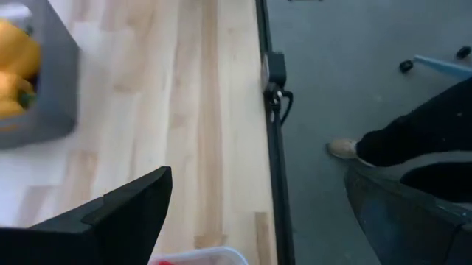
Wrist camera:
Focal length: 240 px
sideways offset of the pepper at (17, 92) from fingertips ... left by 11.4 inches
